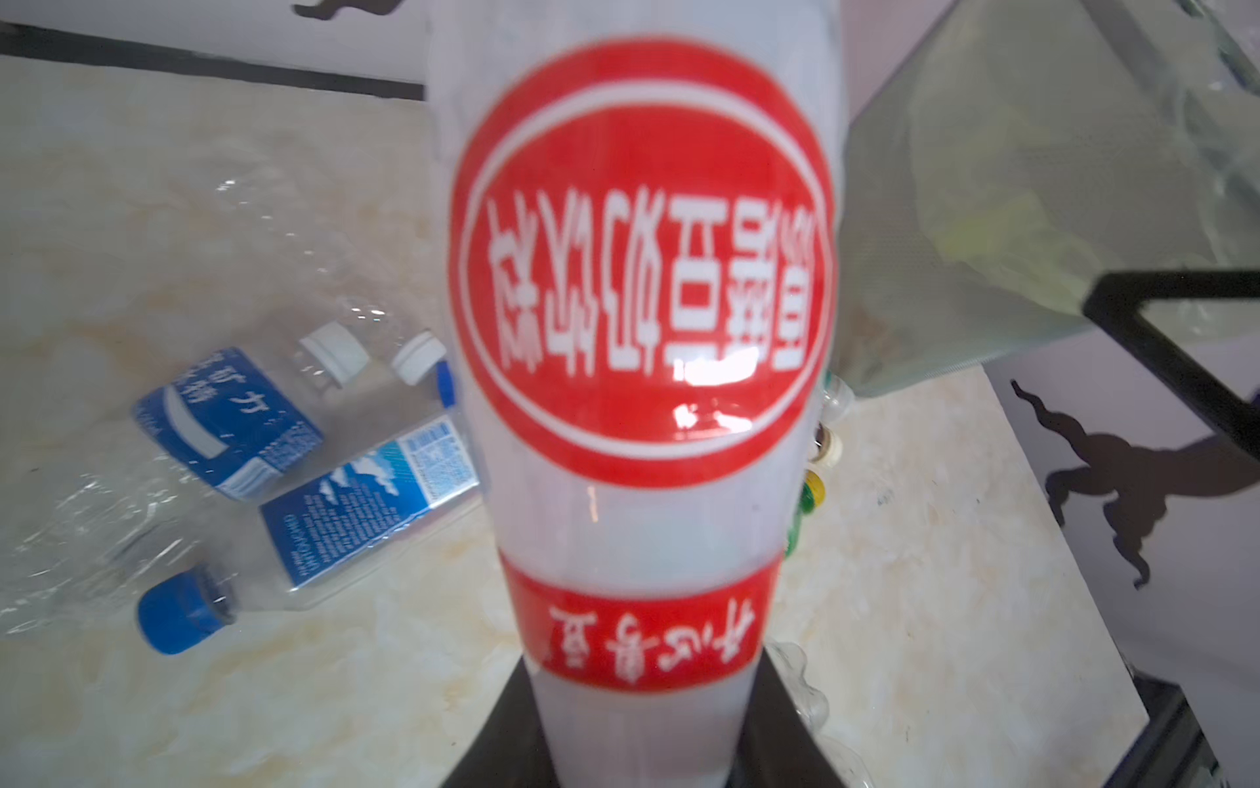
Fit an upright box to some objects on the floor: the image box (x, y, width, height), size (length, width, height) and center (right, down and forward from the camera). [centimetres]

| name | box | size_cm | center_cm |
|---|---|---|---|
| clear plastic bottle | [137, 362, 341, 292] | [15.1, 6.5, 5.6] | [-15.6, 6.0, 23.9] |

